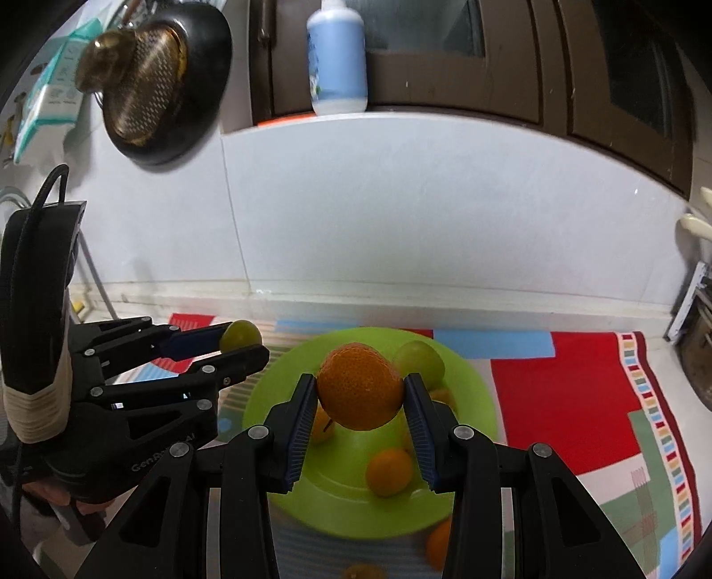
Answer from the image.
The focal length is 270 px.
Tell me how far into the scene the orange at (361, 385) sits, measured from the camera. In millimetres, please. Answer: 100
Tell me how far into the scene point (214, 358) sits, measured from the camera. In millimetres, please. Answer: 131
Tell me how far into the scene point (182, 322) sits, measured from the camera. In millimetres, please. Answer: 342
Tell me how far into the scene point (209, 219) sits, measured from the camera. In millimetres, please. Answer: 290
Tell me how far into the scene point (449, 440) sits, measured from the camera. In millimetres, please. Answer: 71
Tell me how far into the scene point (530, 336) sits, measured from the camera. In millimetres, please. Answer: 287
